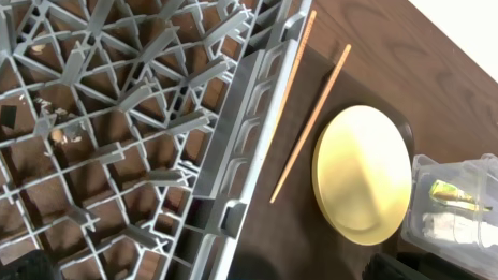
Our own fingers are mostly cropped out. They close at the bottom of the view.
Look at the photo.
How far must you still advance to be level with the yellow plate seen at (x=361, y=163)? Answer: Approximately 35.5 centimetres.
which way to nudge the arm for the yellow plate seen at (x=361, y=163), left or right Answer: For the yellow plate seen at (x=361, y=163), it's right.
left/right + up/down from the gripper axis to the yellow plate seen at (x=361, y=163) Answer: Go 21.1 centimetres right and 16.3 centimetres down.
